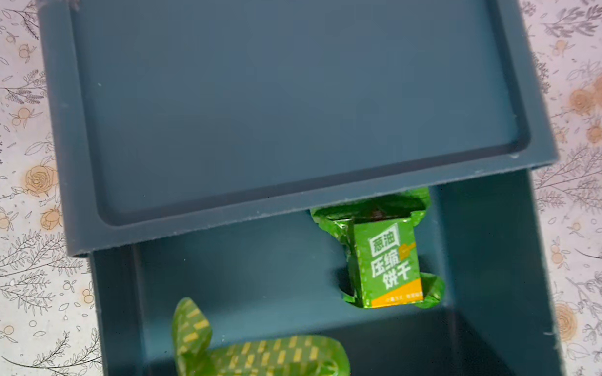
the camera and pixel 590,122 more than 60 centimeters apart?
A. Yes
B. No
B
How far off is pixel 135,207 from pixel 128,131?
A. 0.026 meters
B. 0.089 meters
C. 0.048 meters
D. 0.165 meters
A
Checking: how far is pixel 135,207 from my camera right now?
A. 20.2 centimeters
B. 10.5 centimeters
B
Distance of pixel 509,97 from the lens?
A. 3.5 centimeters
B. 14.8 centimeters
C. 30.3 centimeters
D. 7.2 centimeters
B
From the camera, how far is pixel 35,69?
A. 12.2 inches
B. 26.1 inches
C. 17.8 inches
A
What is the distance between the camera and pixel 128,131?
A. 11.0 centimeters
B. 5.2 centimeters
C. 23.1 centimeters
A
